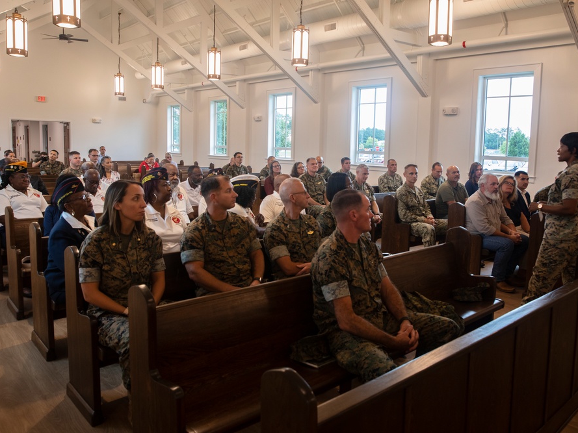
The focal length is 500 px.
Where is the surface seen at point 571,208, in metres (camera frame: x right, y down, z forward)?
(2.04, -0.06, 3.60)

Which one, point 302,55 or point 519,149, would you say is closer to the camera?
point 302,55

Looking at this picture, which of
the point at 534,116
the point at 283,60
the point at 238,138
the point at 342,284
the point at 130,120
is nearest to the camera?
the point at 342,284

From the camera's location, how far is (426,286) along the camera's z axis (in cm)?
304

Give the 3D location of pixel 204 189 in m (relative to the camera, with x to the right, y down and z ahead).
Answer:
(-0.48, -0.15, 2.84)

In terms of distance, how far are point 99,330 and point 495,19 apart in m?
7.88

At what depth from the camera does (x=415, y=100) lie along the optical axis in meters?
9.37

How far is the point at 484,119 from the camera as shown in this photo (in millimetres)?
8487

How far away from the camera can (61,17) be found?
461cm

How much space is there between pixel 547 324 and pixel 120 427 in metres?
2.05

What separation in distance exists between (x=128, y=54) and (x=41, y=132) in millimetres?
3677

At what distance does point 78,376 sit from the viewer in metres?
2.62

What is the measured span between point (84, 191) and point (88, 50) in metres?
14.6

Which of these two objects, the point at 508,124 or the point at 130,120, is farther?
the point at 130,120

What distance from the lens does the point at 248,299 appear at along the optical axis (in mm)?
2169

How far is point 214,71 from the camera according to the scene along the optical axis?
8745 mm

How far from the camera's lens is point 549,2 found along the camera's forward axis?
710cm

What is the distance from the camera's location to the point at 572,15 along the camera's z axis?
5.99 meters

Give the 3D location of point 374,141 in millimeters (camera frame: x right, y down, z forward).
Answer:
(1782, -1566, 10414)

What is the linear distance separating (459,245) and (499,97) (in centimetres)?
598

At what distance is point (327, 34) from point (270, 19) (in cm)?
124

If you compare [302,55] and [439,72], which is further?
[439,72]

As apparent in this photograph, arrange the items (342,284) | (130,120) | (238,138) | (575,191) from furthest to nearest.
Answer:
(130,120) > (238,138) > (575,191) > (342,284)
